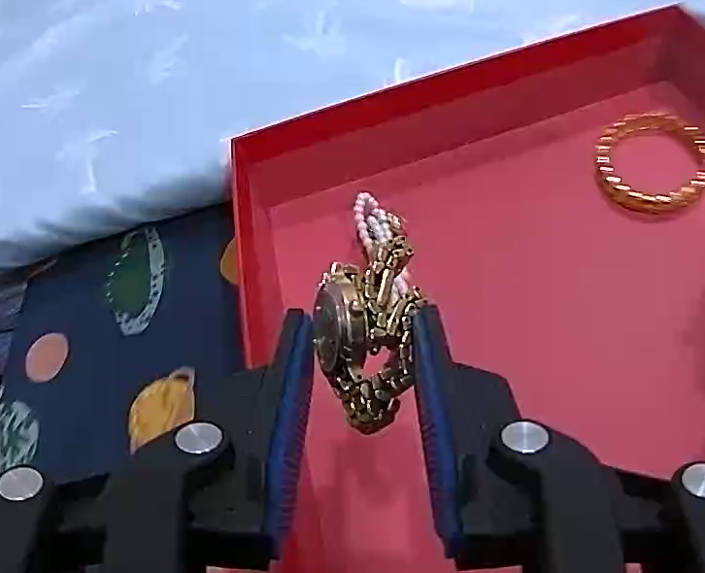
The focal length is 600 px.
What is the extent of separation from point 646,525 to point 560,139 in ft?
0.789

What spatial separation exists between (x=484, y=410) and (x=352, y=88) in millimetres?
226

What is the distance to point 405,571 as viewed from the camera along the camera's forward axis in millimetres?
191

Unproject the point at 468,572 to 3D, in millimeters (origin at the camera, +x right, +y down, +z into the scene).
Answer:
(38, 99, 186)

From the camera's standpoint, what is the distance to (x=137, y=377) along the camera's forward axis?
266 mm

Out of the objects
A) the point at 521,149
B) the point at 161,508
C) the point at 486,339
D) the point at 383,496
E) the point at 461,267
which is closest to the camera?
the point at 161,508

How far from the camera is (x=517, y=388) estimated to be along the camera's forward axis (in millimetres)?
219

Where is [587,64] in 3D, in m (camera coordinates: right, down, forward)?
(0.117, -0.106, 0.263)

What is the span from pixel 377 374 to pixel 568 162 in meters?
0.186

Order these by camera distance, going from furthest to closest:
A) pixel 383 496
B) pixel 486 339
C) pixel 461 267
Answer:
pixel 461 267, pixel 486 339, pixel 383 496

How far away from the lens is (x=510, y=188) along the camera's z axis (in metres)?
0.269

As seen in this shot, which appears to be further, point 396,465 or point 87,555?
point 396,465

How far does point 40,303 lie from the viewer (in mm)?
311

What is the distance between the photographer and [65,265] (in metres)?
0.320

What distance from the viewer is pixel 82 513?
0.074 m

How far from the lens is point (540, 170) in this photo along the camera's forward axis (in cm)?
27.0

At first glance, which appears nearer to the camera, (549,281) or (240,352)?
(549,281)

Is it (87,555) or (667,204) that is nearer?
(87,555)

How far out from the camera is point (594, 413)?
205 mm

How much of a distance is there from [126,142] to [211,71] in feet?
0.214

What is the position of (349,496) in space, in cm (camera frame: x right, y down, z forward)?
(-0.1, 7.8, 21.1)

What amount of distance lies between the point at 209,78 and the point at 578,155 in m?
0.205

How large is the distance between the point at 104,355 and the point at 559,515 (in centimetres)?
25.6
